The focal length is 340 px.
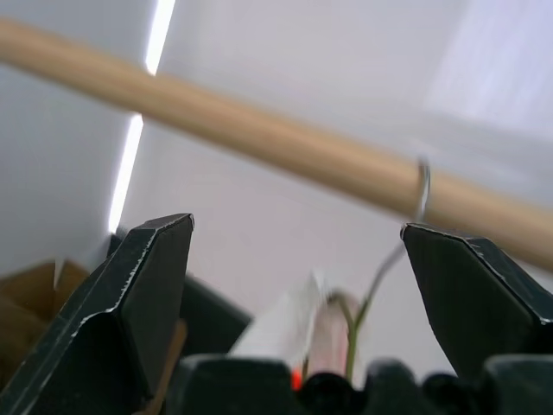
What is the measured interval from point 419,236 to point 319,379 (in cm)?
5.6

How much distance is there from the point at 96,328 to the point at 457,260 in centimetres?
7.6

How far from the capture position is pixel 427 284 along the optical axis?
3.64 inches

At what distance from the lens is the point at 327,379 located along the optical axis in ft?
0.197

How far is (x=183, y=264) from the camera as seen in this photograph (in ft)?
0.319

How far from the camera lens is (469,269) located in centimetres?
7.4

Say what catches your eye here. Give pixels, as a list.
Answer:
- wire hanger (422, 185)

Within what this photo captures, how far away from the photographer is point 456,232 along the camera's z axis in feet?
0.270

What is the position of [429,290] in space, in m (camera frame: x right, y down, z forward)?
(0.042, 0.022, 0.091)

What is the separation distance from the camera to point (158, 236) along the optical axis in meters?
0.077

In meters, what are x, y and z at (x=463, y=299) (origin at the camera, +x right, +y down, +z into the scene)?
(0.043, 0.021, 0.076)

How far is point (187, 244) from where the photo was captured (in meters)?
0.102

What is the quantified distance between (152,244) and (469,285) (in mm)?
70

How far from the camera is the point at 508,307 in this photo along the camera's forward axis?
64mm
